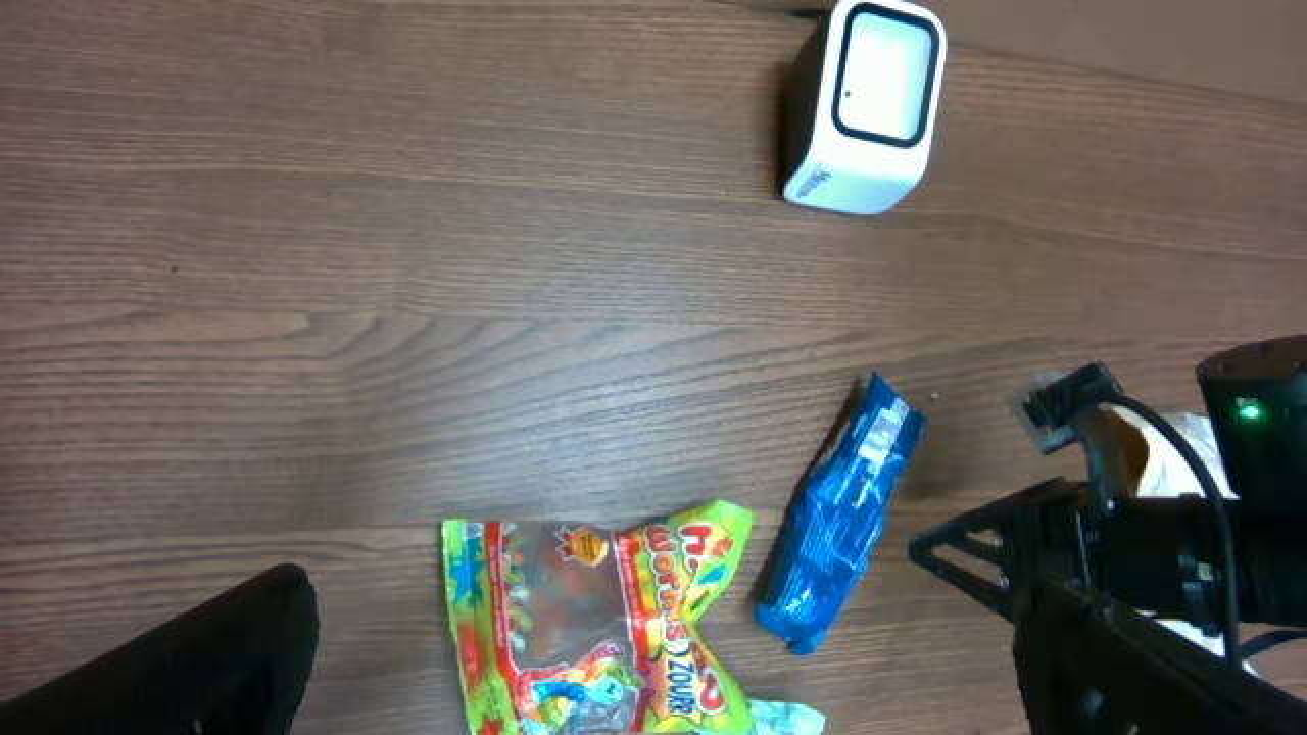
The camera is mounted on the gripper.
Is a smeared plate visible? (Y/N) N
